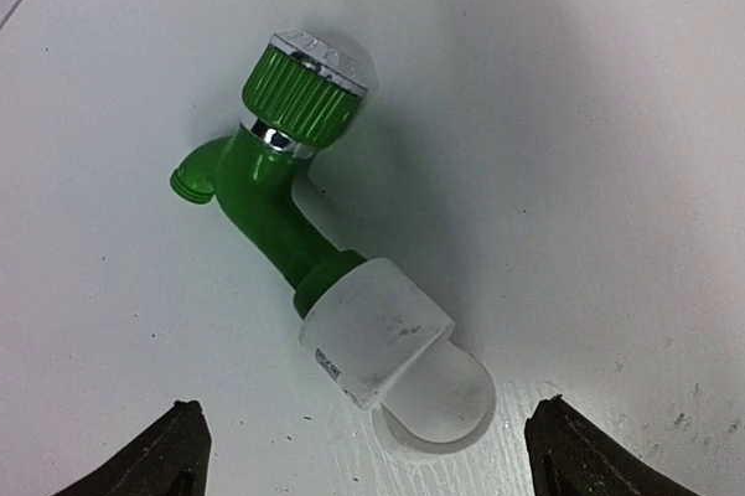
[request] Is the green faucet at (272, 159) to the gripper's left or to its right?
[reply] Left.
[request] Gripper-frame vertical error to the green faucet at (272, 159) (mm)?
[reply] Up by 42 mm.
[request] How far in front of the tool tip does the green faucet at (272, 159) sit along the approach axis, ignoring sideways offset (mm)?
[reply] About 72 mm.
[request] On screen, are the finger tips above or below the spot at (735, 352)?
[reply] Below.
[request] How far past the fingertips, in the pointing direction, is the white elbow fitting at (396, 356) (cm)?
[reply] About 1.8 cm.
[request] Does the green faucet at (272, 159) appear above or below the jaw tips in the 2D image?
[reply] Above.
